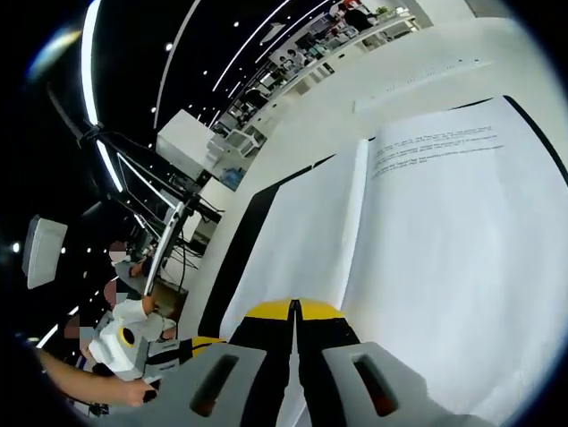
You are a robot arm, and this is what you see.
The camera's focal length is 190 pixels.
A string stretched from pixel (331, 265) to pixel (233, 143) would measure 340.5 cm.
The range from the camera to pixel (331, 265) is 14.9 cm.
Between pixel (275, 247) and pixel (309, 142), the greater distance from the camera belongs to pixel (309, 142).
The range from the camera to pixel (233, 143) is 314.7 cm.
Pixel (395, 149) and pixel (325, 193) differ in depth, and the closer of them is pixel (395, 149).
